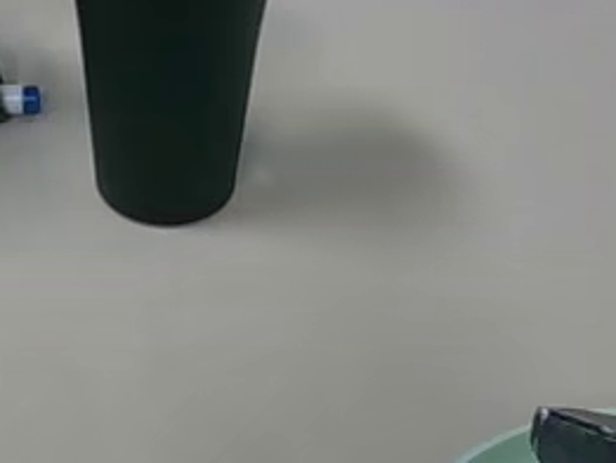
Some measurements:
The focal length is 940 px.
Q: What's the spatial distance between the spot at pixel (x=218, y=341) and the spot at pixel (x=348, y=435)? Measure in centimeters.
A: ~6.1 centimeters
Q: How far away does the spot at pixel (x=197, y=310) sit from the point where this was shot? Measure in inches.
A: ~14.0 inches
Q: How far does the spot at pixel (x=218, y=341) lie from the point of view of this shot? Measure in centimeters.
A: ~34.5 centimeters
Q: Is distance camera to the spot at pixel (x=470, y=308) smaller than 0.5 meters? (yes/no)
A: Yes
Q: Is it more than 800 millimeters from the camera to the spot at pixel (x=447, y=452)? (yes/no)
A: No
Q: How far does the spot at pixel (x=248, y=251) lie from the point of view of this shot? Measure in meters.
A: ~0.385 meters
